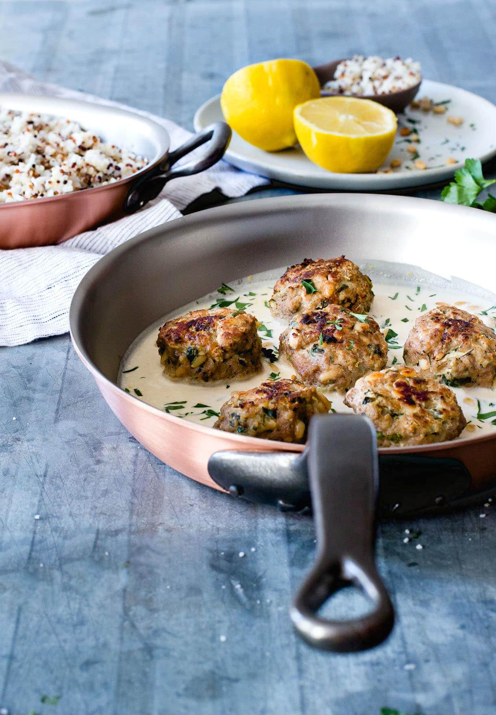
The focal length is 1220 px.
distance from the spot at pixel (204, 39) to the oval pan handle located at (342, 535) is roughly 80.6cm
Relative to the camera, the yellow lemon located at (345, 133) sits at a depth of 84.1cm.
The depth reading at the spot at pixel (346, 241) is 74.9cm.
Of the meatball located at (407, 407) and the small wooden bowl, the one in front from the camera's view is the meatball.
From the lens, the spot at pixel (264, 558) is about 55.8cm away.
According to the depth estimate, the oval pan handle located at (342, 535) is 47.0cm from the camera.
